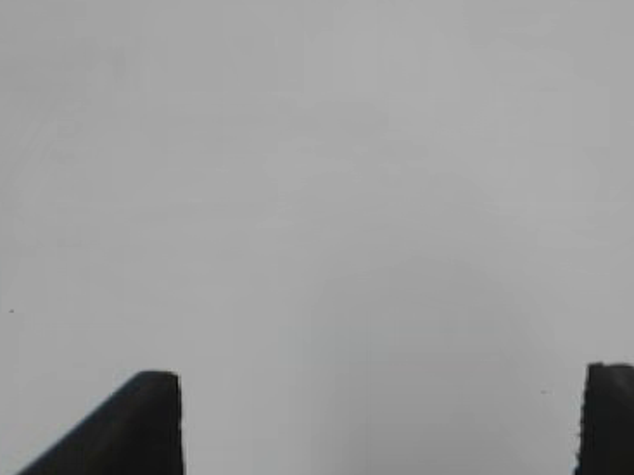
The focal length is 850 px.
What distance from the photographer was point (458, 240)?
1.384ft

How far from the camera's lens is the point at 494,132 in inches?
18.31

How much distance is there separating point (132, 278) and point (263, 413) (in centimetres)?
10.0

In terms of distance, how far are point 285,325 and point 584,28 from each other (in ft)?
0.89

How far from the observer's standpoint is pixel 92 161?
1.538ft

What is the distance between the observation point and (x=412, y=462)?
35.4 centimetres

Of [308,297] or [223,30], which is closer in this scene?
[308,297]

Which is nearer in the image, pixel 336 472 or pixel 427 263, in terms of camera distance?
pixel 336 472

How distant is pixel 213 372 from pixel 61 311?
81mm

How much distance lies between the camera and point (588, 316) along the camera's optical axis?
1.279 feet

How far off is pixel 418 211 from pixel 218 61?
162 mm

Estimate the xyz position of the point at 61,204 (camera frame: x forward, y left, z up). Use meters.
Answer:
(0.451, 0.130, 0.017)

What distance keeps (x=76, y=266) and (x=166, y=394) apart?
330 millimetres

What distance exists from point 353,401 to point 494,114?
193 mm

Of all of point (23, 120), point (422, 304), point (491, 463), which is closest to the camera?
point (491, 463)

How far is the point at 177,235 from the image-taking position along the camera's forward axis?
1.426ft

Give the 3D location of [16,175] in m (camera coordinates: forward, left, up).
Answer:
(0.466, 0.157, 0.033)

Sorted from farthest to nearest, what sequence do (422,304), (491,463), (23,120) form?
(23,120)
(422,304)
(491,463)

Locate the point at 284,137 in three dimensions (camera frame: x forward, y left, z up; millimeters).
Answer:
(472, 18, 55)

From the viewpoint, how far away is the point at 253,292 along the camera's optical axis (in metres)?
0.41

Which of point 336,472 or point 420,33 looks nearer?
point 336,472

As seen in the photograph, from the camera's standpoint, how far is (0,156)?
1.558ft

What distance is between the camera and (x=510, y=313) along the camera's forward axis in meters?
0.39
